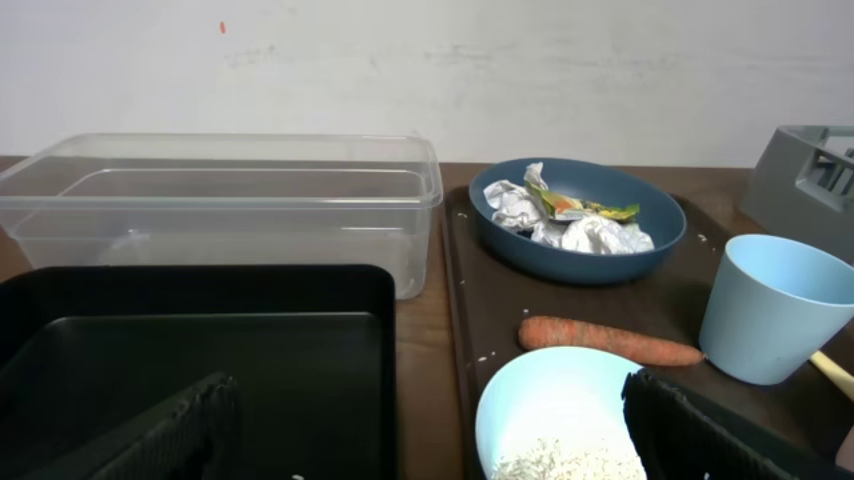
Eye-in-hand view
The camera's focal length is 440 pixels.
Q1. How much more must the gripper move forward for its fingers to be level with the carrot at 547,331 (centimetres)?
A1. 17.6 cm

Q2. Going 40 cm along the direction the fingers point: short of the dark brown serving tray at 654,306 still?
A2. No

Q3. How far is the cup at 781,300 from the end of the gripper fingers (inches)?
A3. 10.3 in

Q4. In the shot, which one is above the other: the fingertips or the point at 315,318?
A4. The point at 315,318

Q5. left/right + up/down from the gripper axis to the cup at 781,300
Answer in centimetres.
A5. Right: 20.8 cm / down: 7.1 cm

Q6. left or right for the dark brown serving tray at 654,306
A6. Right

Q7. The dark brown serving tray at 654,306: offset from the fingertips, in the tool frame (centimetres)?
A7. Right: 18.9 cm / down: 13.7 cm / forward: 23.2 cm

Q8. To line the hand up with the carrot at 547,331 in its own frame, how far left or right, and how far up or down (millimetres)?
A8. Right: 83 mm / down: 120 mm

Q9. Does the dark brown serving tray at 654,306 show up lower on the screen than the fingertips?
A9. No

